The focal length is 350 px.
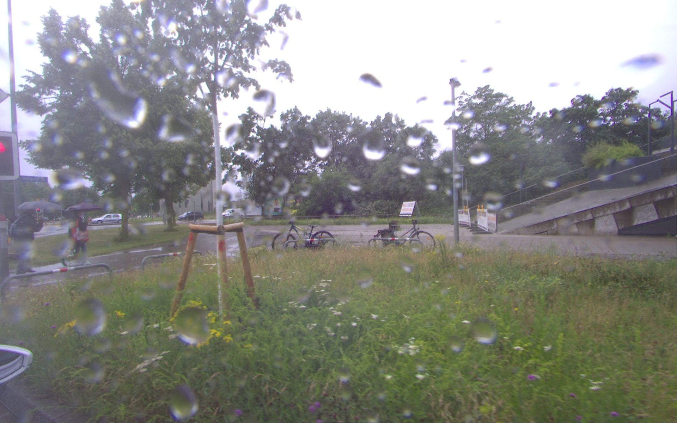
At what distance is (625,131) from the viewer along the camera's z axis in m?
36.4

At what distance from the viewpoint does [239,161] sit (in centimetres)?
5098

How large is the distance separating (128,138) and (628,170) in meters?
21.7

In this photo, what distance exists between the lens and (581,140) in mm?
35961

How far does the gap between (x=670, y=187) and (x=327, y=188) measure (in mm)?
33344

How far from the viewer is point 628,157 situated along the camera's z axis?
1518 centimetres

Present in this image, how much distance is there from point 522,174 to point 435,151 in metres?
11.1

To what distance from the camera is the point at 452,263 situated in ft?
19.0

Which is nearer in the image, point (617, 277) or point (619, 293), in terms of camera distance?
point (619, 293)

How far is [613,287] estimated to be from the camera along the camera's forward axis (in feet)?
15.7

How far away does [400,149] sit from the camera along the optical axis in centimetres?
4752

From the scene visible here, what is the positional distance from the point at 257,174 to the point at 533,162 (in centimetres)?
3363

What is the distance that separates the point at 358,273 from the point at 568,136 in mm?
37244

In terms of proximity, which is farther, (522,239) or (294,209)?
(294,209)

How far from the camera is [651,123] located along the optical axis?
37302 millimetres

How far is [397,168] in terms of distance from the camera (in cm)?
4236

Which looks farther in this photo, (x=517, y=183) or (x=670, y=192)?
(x=517, y=183)

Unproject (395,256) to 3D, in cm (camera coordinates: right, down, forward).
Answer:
(113, 75, 696)

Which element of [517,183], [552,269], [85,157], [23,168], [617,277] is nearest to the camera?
[617,277]

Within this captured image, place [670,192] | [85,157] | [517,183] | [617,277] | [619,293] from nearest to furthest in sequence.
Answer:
1. [619,293]
2. [617,277]
3. [670,192]
4. [85,157]
5. [517,183]

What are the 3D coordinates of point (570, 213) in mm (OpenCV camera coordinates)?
(9380, -188, 14026)

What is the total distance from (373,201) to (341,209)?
413 centimetres

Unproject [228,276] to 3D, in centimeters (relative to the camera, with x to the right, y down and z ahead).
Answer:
(-198, 101, 623)
